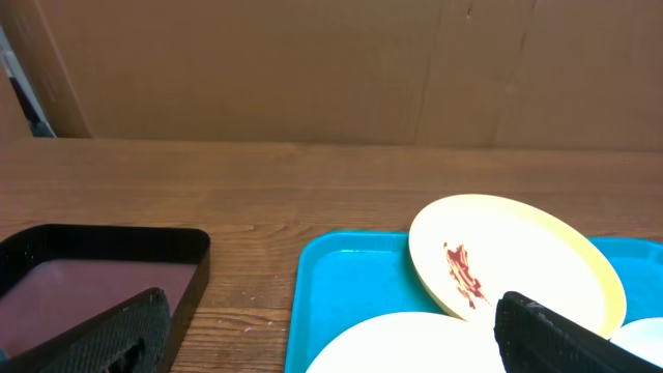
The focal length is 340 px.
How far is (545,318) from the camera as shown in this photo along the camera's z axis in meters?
0.075

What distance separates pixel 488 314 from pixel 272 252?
216mm

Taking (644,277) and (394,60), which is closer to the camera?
(644,277)

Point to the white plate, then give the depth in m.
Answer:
(404,347), 0.259 m

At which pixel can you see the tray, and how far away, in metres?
(347, 275), 0.332 metres

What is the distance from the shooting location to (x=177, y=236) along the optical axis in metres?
0.325

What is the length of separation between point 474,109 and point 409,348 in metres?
0.459

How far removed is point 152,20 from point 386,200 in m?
0.451

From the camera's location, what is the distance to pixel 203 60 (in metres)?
0.546

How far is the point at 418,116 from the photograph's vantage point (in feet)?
1.943

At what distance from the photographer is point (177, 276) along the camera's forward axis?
320mm

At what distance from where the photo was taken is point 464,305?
0.297 m

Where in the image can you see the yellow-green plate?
(528, 254)

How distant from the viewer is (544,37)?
0.523 meters

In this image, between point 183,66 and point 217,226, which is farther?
point 183,66

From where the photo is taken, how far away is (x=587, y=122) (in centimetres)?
60.2

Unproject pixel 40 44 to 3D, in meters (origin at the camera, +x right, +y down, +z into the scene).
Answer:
(-0.473, -0.232, 0.539)

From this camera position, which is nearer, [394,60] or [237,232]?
[237,232]

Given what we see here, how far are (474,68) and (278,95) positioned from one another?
0.329 meters

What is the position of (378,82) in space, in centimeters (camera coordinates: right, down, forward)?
(7.5, -17.5, 56.0)
